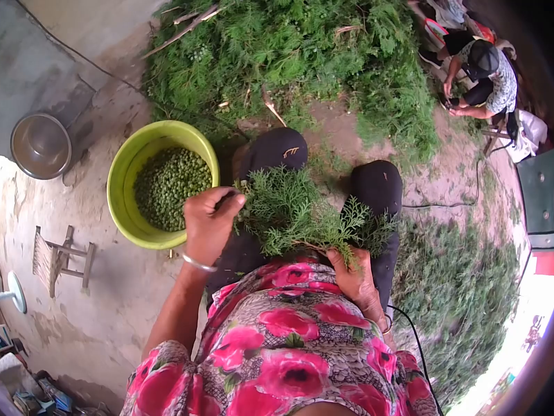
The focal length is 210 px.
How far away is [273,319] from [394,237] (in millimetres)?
309

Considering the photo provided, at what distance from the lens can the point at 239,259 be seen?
15.05 inches

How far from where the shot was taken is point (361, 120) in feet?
2.942

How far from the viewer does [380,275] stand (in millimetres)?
383

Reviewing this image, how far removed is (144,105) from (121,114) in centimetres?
14.7

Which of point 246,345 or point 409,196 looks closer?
point 246,345

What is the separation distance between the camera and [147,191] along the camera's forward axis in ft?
2.486

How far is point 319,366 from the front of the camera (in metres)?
0.160

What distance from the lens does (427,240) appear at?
0.820 meters

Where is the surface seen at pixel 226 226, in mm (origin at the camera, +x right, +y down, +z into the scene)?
(-67, 26, 279)

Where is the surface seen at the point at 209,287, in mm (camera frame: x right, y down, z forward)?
(-133, 163, 399)

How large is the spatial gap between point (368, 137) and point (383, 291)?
2.339ft

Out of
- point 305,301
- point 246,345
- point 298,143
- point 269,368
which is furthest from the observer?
point 298,143

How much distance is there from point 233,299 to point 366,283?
0.712 feet

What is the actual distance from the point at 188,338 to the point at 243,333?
0.143 m

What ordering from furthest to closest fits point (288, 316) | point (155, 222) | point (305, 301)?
point (155, 222) > point (305, 301) > point (288, 316)

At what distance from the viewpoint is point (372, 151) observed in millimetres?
878

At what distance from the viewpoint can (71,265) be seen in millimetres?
746

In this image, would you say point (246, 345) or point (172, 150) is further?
point (172, 150)

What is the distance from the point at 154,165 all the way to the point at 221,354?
2.636 feet

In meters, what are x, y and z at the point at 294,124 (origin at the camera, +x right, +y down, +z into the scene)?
(0.081, -0.352, 0.858)

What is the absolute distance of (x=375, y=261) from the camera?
0.385m

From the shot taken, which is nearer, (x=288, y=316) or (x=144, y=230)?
(x=288, y=316)
